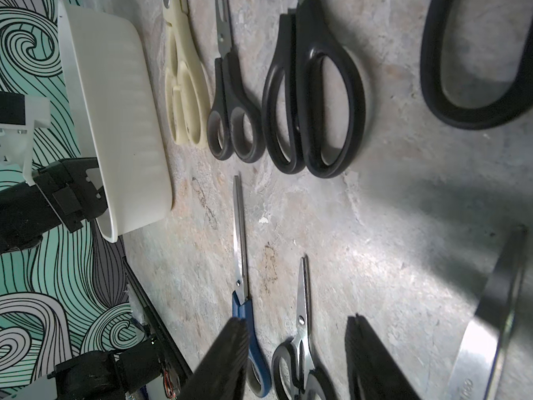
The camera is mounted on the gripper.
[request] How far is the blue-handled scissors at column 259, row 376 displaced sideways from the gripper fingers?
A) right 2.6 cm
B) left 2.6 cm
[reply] B) left 2.6 cm
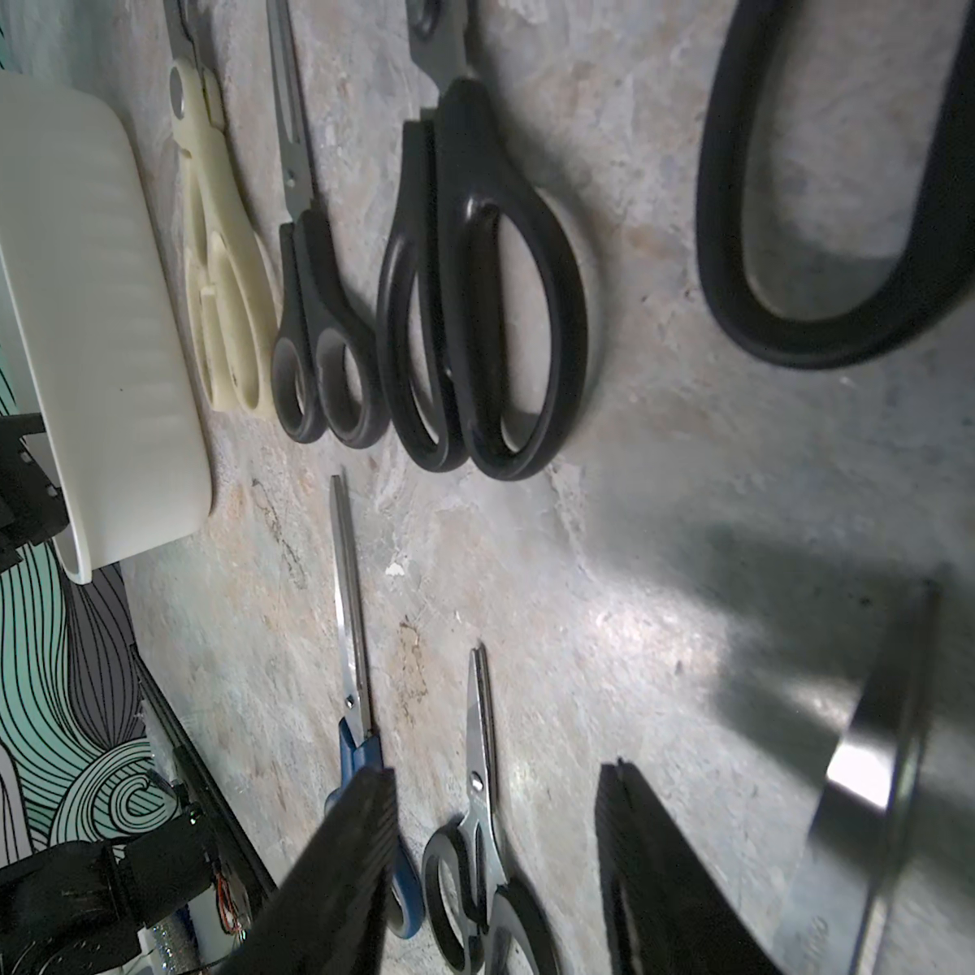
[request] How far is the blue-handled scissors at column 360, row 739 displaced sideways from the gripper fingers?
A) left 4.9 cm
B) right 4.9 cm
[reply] A) left 4.9 cm
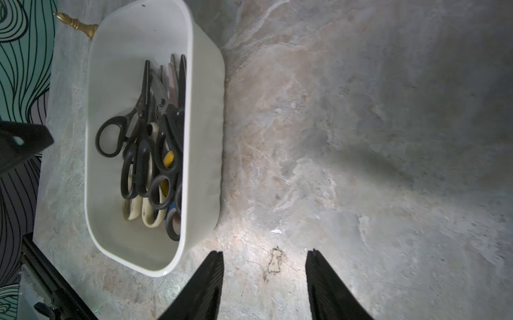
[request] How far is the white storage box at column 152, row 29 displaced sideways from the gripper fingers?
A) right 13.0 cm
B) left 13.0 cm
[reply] B) left 13.0 cm
